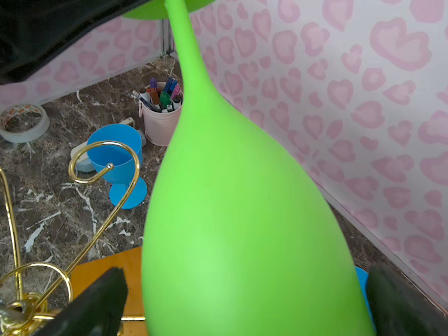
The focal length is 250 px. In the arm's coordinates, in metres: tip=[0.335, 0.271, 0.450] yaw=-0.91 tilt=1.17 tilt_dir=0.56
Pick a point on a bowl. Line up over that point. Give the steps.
Bowl: at (238, 223)
Where the gripper would land: (245, 280)
Gap right in the image ≈ -0.011 m
Gap up in the image ≈ 0.006 m
Image right, in the arm's axes = (cos(yaw), sin(yaw)) = (cos(-0.91), sin(-0.91)) = (0.614, -0.790)
Image up, in the arm's axes = (-sin(yaw), cos(yaw)) = (0.790, 0.614)
Move = gap right * image right + gap up * image up = -0.011 * (0.614, -0.790) + 0.006 * (0.790, 0.614) = (-0.002, 0.012) m
Goal = tip + move = (0.335, 0.271) + (-0.002, 0.012) = (0.333, 0.283) m
Distance to move = sqrt((-0.002)^2 + 0.012^2) = 0.012 m
Lined up to begin with (within 0.02 m)? 0.012 < 0.02, so yes
